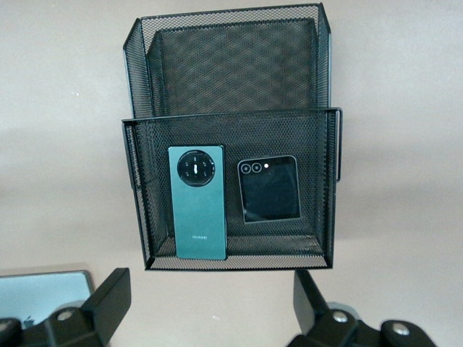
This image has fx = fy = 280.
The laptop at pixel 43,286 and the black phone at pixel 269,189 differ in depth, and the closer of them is the black phone.
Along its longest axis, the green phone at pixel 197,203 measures 15.1 centimeters.
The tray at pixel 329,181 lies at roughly 34.5 centimeters from the camera.
